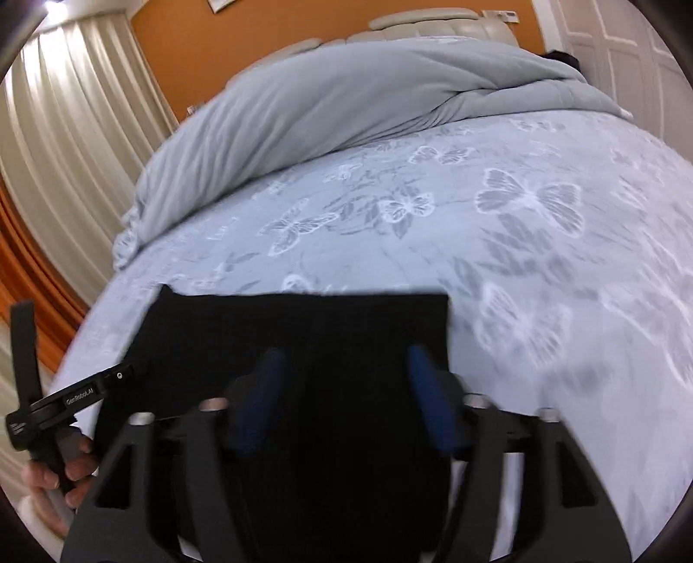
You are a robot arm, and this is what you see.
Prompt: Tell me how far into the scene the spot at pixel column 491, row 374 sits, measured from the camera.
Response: 13.4 centimetres.

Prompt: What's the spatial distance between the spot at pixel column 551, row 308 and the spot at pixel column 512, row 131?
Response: 43.0 centimetres.

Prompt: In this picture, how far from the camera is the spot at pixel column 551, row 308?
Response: 14.4 centimetres.

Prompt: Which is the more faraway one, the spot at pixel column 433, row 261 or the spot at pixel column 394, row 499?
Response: The spot at pixel column 433, row 261.

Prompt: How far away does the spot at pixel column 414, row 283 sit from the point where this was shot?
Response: 20.8 centimetres.

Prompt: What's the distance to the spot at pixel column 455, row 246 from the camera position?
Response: 22.1 centimetres.

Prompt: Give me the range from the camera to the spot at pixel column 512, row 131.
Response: 38.0 centimetres.

